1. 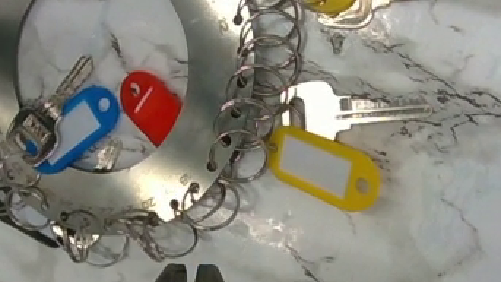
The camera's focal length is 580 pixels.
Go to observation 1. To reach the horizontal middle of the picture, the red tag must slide right.
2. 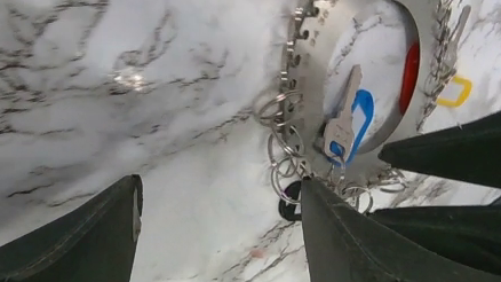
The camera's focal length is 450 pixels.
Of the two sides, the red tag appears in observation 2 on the right.
